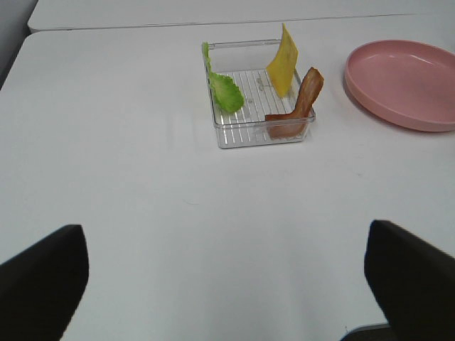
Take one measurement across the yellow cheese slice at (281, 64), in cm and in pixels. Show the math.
Real span ≈ 8.7 cm
Opposite edges: (275, 89), (289, 33)
Span in the image = √((289 - 275)² + (89 - 33)²) = 58 px
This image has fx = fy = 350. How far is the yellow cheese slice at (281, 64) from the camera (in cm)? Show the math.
Distance from the camera = focal length × real span / span in the image = 350 × 8.7 / 58 = 52.5 cm
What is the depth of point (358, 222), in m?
0.407
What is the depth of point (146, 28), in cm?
67.8
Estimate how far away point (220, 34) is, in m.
0.669
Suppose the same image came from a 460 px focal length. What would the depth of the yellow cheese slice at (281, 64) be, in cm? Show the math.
Distance from the camera = focal length × real span / span in the image = 460 × 8.7 / 58 = 69.0 cm
